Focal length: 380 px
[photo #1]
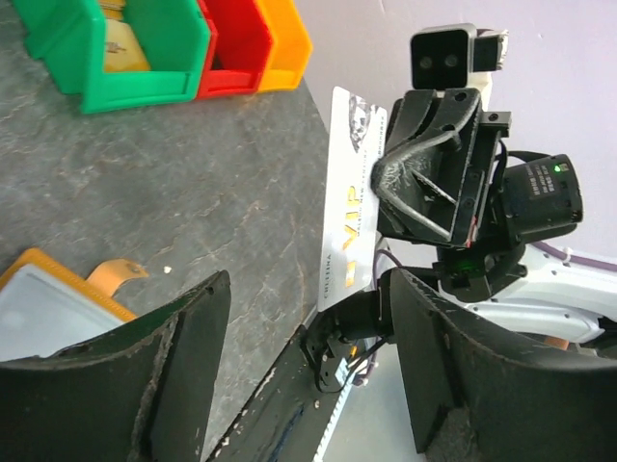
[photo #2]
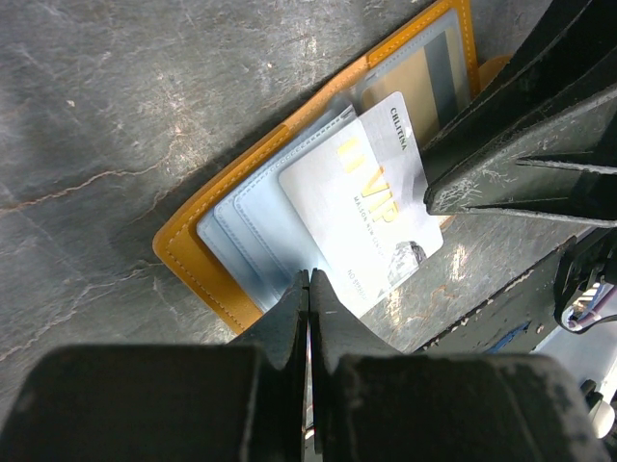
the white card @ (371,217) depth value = 0.154 m.
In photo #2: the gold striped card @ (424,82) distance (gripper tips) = 0.095 m.
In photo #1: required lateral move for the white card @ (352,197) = Right.
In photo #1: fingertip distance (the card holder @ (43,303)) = 0.190 m.
